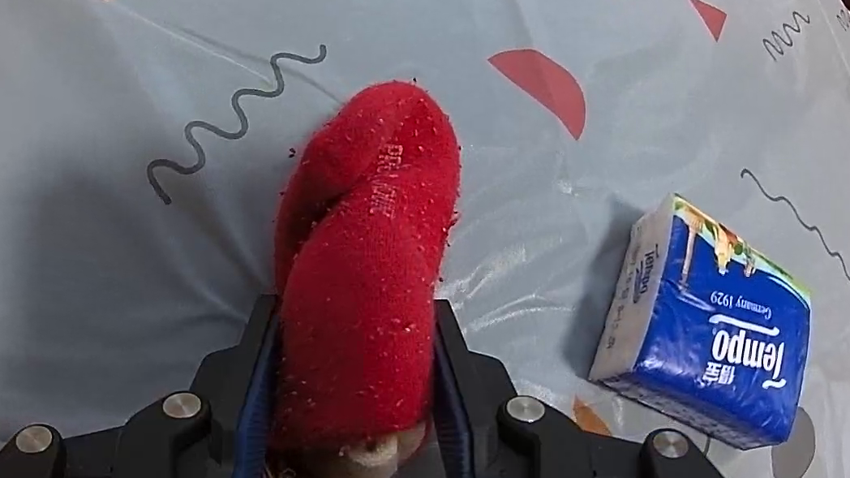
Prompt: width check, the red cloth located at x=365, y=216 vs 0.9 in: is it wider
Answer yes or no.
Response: yes

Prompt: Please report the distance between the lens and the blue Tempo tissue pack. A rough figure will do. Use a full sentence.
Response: Looking through the camera, the blue Tempo tissue pack is about 4 in away.

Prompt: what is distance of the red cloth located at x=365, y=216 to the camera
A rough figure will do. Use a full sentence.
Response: The red cloth located at x=365, y=216 appears at a camera distance of 4 in.

